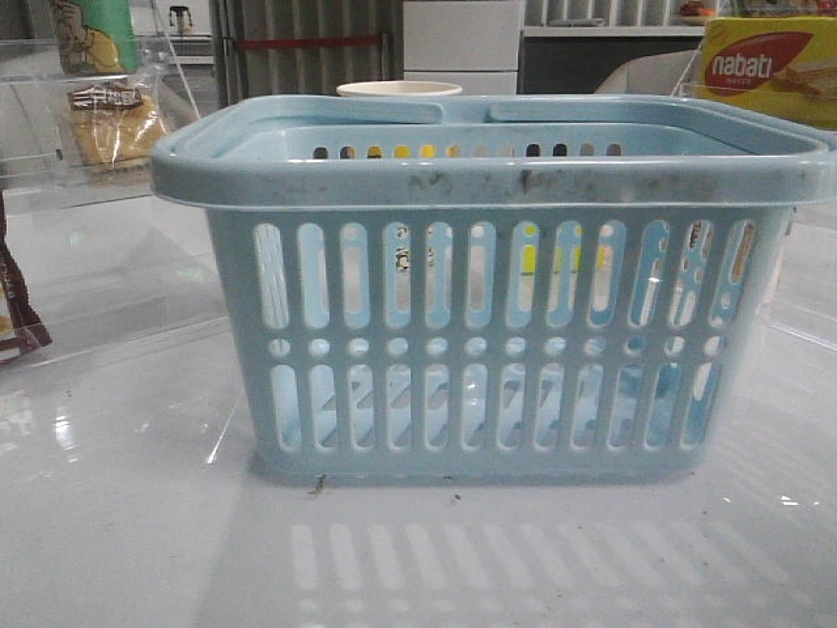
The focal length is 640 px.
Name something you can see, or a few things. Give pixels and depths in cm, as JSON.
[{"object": "orange corn snack box", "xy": [740, 259], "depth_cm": 29.4}, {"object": "green yellow cartoon can", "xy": [90, 37], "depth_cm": 57.1}, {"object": "clear acrylic display shelf", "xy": [790, 83], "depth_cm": 58.3}, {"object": "grey sofa chair", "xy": [662, 72], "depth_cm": 162.6}, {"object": "yellow nabati wafer box", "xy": [782, 63], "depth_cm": 58.6}]
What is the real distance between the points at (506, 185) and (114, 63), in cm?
48.8
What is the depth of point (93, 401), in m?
0.434
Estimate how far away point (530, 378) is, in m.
0.318
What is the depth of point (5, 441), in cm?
39.2
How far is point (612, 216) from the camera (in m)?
0.280
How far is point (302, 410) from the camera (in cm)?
32.7
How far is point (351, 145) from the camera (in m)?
0.460
